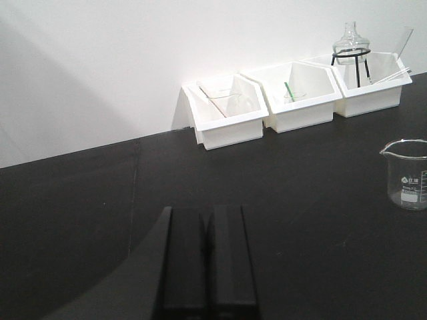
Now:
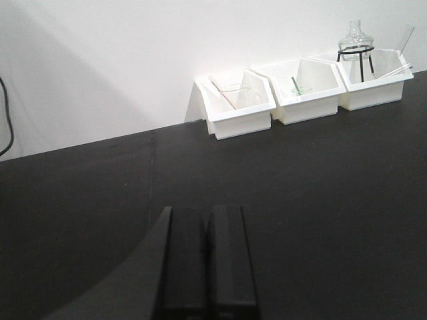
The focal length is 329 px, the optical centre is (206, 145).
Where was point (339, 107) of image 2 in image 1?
[335, 114]
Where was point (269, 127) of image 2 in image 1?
[261, 135]
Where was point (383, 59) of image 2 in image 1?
[379, 62]
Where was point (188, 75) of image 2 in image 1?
[174, 80]
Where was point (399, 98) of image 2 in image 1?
[397, 104]
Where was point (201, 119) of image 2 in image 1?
[188, 126]
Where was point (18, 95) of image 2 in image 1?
out of view
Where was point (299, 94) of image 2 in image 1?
[293, 100]
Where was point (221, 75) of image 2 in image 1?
[210, 79]
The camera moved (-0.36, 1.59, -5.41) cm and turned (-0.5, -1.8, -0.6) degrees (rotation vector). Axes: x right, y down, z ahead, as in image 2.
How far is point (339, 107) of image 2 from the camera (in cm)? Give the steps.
Same point in image 1: (335, 114)
Lens distortion: small
With the camera's turn undone = (335, 114) rotated by (0.5, 1.8, 0.6) degrees = (348, 112)
Parallax in x = 348 - 339 = 9 px, too small to triangulate
Depth ≈ 79.0 cm
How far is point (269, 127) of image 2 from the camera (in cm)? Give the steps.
Same point in image 1: (261, 135)
Lens distortion: small
With the camera's turn undone = (261, 135) rotated by (0.5, 1.8, 0.6) degrees = (272, 133)
Parallax in y = 133 - 127 = 6 px, too small to triangulate
Depth ≈ 75.2 cm
